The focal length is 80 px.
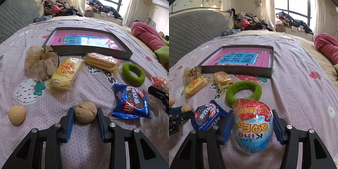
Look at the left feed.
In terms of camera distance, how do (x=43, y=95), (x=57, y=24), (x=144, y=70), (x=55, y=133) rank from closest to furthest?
(x=55, y=133) < (x=43, y=95) < (x=144, y=70) < (x=57, y=24)

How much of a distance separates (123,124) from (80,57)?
0.643ft

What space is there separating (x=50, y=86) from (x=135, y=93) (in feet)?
0.508

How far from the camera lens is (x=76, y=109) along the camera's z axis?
107mm

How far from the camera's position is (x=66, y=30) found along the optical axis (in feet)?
1.109

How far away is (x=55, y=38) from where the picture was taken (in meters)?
0.283

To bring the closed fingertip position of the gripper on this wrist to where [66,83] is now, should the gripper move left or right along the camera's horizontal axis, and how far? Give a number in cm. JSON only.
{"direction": "left", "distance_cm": 3.1}

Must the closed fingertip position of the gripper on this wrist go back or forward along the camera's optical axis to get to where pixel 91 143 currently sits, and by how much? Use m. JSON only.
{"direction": "back", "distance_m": 0.043}

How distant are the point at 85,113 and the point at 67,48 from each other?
18.1cm

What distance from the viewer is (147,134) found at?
3.63 inches

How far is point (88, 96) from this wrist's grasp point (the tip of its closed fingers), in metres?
0.023

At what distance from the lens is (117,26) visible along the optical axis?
2.893 feet

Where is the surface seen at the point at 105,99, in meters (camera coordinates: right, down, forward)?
(0.037, 0.026, 0.136)

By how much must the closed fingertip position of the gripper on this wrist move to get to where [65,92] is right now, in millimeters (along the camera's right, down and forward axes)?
(-36, -28, 8)

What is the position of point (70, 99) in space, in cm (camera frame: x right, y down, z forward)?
(-2.3, 2.5, 12.8)

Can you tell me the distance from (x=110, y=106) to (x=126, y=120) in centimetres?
3.8

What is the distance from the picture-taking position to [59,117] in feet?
0.354

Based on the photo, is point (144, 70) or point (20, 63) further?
point (144, 70)

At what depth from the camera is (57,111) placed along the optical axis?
0.113m

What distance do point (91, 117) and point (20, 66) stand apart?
0.214 metres

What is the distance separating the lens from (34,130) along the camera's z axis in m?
0.060

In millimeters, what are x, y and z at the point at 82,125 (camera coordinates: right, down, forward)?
(-3, 57, 103)

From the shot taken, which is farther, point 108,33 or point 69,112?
point 108,33

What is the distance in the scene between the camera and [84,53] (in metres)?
0.226

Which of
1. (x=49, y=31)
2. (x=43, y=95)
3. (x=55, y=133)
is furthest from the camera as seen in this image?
(x=49, y=31)

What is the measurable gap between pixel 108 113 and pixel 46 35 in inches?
16.38

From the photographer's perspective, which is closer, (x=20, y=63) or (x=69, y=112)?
(x=69, y=112)
